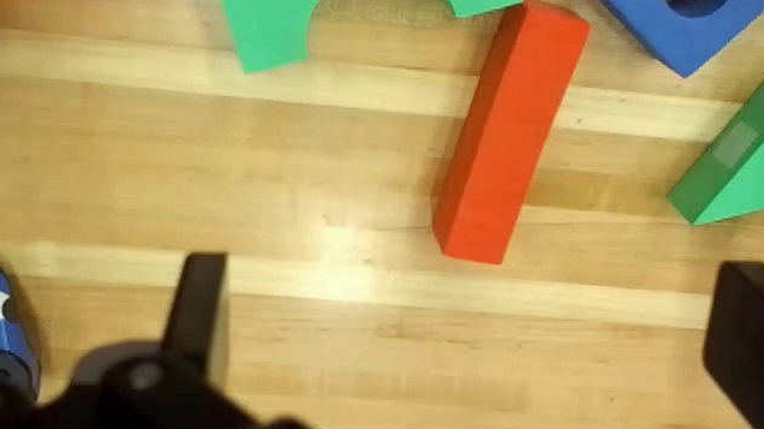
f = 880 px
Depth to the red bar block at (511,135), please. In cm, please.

The camera sees the red bar block at (511,135) at a depth of 48 centimetres.

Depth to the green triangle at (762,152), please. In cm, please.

The camera sees the green triangle at (762,152) at a depth of 50 centimetres.

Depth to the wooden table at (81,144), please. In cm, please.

The camera sees the wooden table at (81,144) at a depth of 51 centimetres.

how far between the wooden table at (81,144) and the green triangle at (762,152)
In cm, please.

Going straight from the wooden table at (81,144) to the green triangle at (762,152) covers 39 centimetres.

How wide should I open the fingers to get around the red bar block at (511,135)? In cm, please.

To grasp the red bar block at (511,135), the gripper must open about 5 centimetres.

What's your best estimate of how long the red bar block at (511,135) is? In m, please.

Taking its longest dimension, the red bar block at (511,135) measures about 0.15 metres.

